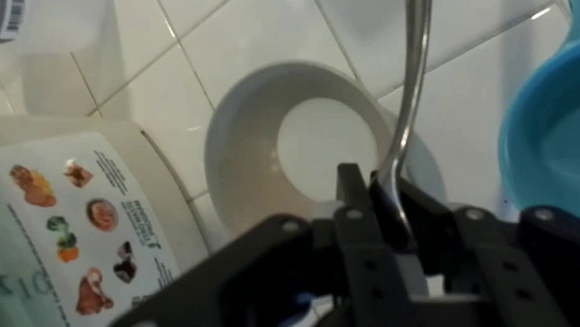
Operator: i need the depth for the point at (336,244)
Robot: About 11.9 centimetres.
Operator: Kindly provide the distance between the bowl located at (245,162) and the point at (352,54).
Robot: About 9.8 centimetres.
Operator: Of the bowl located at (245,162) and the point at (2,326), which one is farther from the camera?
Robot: The bowl located at (245,162).
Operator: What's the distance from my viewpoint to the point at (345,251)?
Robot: About 10.3 centimetres.
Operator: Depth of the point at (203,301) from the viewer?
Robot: About 9.4 centimetres.
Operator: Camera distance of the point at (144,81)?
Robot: About 37.0 centimetres.
